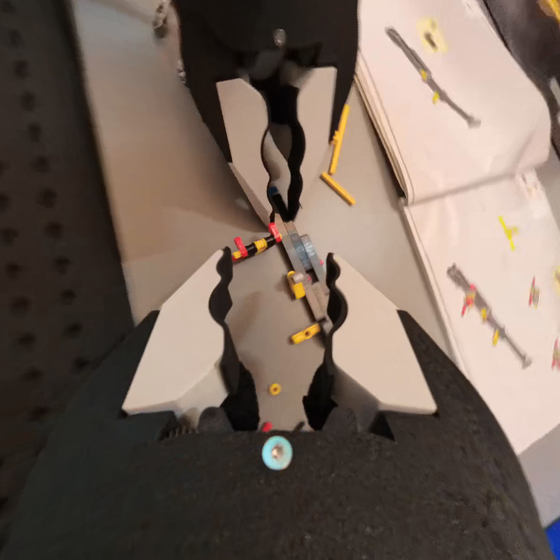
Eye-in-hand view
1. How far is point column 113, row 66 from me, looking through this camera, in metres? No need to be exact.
Around 0.19 m
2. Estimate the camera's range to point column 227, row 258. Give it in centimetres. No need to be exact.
Around 13 cm
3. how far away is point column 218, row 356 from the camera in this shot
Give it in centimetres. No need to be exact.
Around 7 cm
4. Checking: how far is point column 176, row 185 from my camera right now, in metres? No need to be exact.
Around 0.20 m
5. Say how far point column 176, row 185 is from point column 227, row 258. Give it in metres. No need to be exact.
Around 0.11 m
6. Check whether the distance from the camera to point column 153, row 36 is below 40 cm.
Yes
